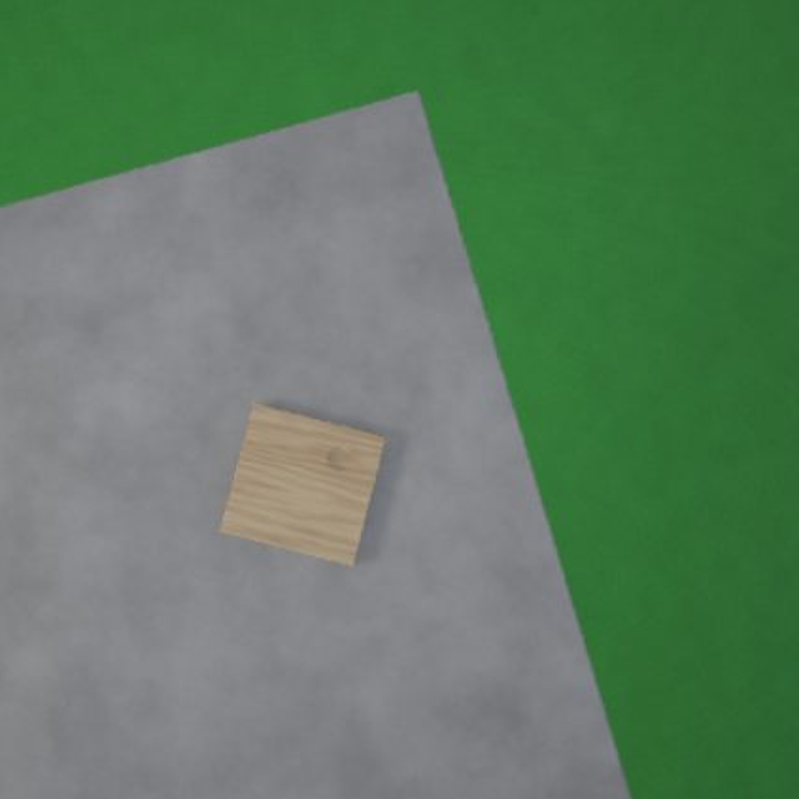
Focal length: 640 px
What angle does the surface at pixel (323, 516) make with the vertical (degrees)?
90°
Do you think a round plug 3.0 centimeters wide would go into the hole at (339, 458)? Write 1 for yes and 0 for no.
0
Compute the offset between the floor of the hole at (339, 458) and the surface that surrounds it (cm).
0.3 centimeters
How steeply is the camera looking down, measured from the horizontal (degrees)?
84°
